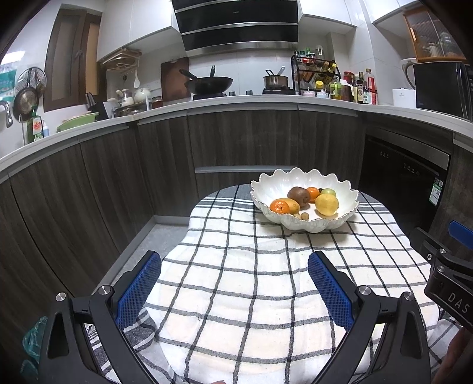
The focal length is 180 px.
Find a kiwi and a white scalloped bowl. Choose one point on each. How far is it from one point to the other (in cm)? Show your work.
Kiwi: at (298, 193), depth ≈ 44.3 cm
White scalloped bowl: at (273, 187), depth ≈ 52.9 cm
Gap in the image plane ≈ 5.1 cm
Depth gap = 52.9 - 44.3 = 8.6 cm
Total distance = √(gap in the image plane² + depth gap²) = √(5.1² + 8.6²) = 10.0 cm
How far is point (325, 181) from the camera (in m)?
0.506
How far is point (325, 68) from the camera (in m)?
0.909
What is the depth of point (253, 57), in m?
1.103
